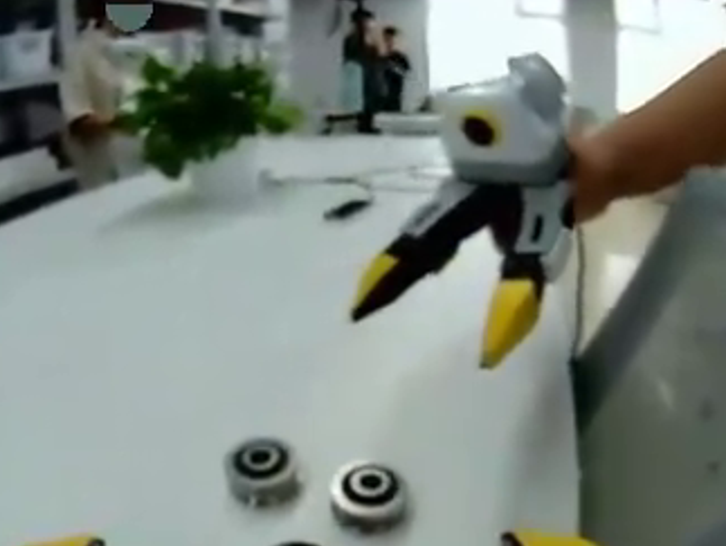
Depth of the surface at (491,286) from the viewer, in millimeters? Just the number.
508

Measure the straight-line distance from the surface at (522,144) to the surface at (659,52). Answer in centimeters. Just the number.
555

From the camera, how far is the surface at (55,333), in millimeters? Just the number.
414

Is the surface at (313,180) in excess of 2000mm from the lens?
No

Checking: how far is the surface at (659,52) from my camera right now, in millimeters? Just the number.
4114

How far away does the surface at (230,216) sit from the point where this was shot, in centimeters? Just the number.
80

